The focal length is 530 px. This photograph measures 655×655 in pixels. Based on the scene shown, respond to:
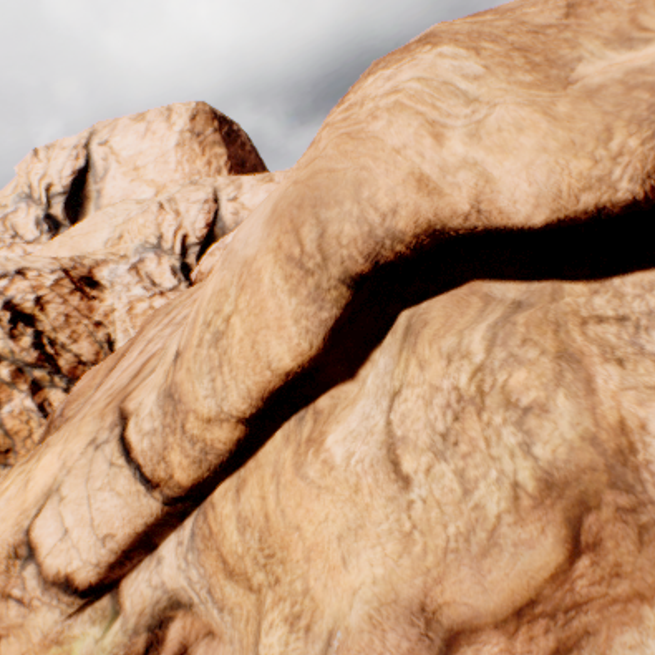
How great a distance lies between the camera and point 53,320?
37.2 meters

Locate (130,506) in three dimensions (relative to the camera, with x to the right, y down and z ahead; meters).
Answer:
(-2.84, 2.63, 8.00)

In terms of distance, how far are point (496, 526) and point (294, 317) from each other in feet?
11.3

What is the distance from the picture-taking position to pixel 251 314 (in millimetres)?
6899

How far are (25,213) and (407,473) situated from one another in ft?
274

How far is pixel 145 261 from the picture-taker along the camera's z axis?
4395 centimetres

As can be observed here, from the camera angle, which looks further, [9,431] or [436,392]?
[9,431]

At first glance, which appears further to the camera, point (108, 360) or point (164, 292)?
point (164, 292)

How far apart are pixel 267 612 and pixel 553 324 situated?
5083mm

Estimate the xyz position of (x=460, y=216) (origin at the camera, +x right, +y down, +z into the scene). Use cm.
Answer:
(157, -129, 612)

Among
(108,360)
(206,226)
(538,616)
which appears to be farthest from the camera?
(206,226)

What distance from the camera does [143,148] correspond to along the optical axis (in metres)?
72.7

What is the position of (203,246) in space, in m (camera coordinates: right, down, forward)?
(-9.97, -6.64, 45.32)

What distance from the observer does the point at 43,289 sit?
37647mm

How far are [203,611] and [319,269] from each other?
17.7ft

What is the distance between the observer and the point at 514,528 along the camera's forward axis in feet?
18.8

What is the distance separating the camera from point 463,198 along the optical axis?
19.9 ft

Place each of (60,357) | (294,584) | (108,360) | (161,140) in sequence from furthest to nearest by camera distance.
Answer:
(161,140)
(60,357)
(108,360)
(294,584)

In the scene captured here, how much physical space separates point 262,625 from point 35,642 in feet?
14.3

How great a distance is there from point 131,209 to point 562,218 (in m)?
49.4

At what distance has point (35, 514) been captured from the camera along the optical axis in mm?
8564

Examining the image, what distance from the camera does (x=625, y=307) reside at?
20.4ft

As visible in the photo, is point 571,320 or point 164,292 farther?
point 164,292
